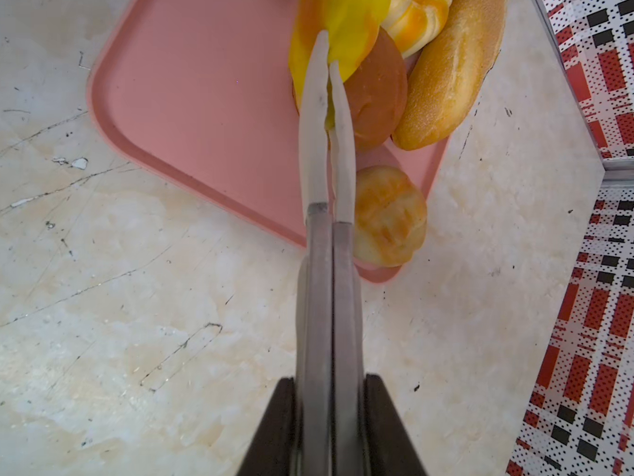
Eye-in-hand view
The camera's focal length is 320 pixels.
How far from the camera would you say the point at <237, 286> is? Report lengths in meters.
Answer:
Maybe 0.236 meters.
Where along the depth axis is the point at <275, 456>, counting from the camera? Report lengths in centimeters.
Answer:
Somewhere near 6.5 centimeters.
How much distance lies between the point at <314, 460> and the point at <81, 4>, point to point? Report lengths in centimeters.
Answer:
I'd say 23.4 centimeters.
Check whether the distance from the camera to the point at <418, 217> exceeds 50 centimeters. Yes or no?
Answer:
no
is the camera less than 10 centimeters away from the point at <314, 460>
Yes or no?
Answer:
yes
